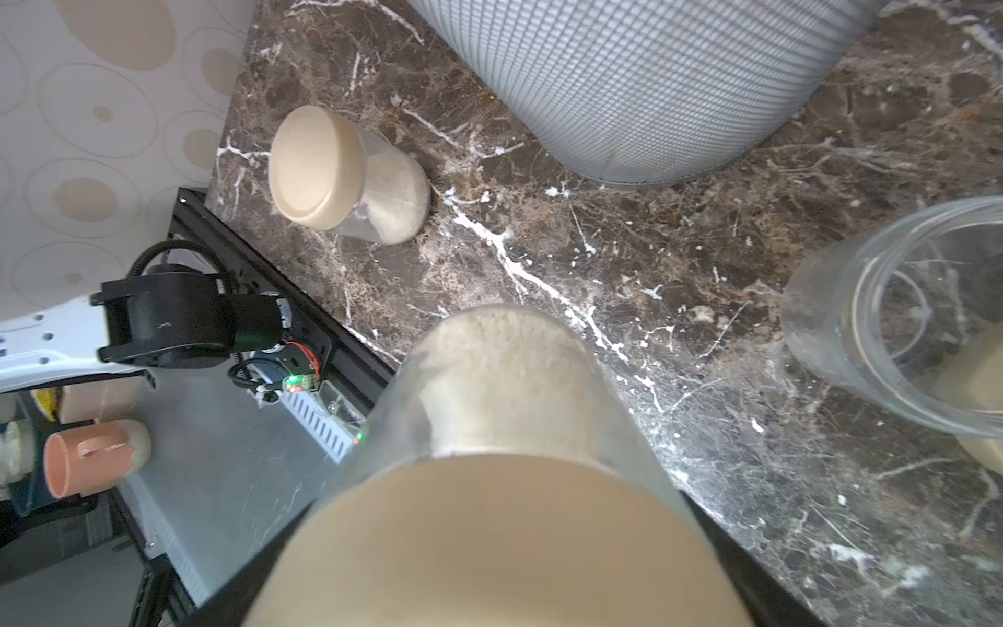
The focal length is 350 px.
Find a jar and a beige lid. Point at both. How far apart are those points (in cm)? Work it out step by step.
Jar: at (346, 184), depth ≈ 25.3 cm
Beige lid: at (315, 162), depth ≈ 25.4 cm
Gap across the image ≈ 2.8 cm
Depth gap = 25.4 - 25.3 = 0.1 cm
Total distance = √(gap across the image² + depth gap²) = √(2.8² + 0.1²) = 2.8 cm
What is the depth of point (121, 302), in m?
0.308
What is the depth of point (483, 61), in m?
0.137
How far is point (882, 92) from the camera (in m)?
0.208
